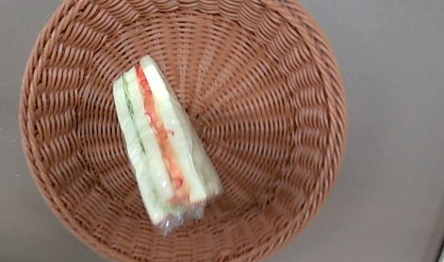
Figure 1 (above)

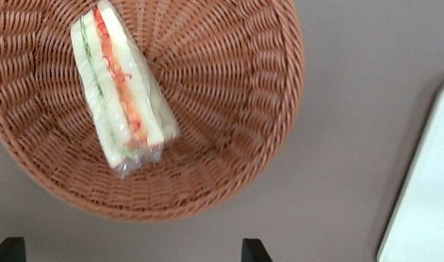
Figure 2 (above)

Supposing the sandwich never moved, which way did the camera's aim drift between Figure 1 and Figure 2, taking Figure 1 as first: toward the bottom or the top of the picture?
the bottom
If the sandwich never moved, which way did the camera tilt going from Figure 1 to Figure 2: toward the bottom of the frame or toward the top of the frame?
toward the bottom of the frame
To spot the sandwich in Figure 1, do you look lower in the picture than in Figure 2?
yes
